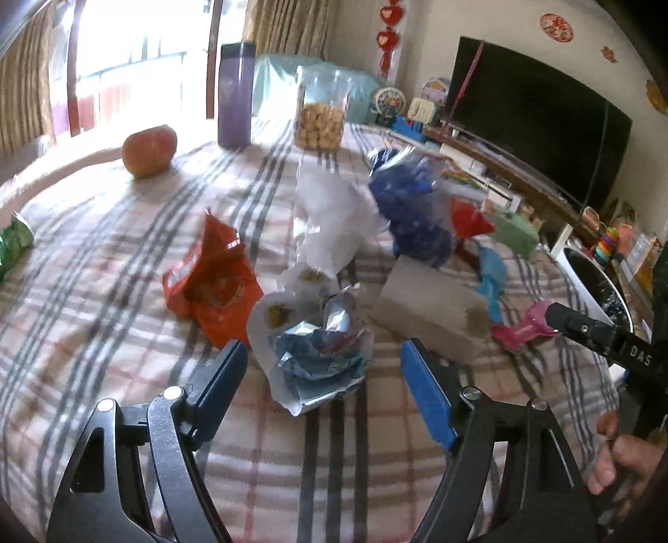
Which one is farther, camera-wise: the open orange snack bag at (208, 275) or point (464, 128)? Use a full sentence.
From the camera's viewpoint, the farther of the open orange snack bag at (208, 275) and point (464, 128) is point (464, 128).
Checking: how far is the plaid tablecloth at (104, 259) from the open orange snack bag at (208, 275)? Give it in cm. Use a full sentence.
Taking depth into account, the plaid tablecloth at (104, 259) and the open orange snack bag at (208, 275) are 12.7cm apart.
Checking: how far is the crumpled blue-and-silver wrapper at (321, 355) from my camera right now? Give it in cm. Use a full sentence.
The distance between the camera and the crumpled blue-and-silver wrapper at (321, 355) comes out to 10.9cm.
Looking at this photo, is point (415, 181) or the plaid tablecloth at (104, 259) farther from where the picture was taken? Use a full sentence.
Of point (415, 181) and the plaid tablecloth at (104, 259), the more remote from the camera is the plaid tablecloth at (104, 259).
